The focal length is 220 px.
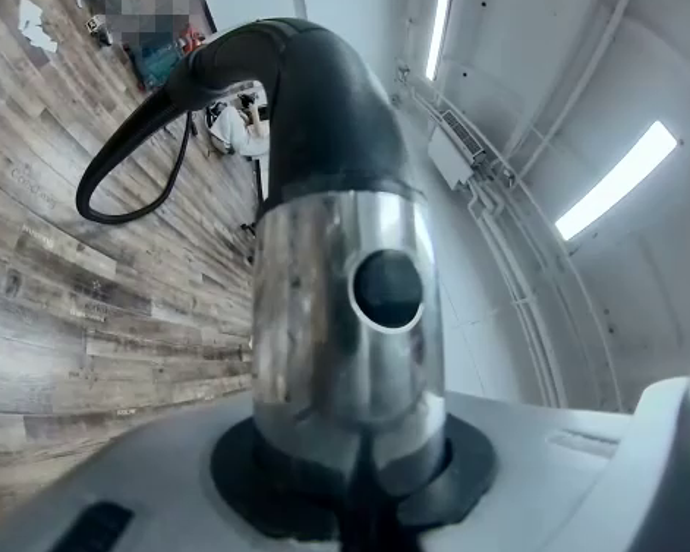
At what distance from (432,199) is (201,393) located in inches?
137.01

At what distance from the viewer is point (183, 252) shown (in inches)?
46.18

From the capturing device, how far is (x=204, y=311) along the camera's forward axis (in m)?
1.280

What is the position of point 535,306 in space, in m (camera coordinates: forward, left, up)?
(2.194, -2.296, -0.385)

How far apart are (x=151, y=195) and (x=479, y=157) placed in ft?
10.556

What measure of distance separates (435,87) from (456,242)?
2489mm

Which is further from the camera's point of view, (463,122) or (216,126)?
(463,122)

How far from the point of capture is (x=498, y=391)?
7.130 ft

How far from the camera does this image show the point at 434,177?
3.261 metres

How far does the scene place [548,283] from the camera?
2029 mm

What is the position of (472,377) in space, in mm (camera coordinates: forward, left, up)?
(2258, -1477, -1181)

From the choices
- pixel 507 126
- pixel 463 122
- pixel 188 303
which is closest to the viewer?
pixel 188 303

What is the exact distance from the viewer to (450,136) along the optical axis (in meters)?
2.668

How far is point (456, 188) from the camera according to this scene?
2858mm

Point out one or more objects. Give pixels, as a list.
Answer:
- tube (342, 325)
- hose (112, 157)

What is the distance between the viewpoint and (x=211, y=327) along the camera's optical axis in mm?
1322

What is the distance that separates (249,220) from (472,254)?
2946 mm

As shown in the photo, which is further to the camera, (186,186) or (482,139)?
(482,139)
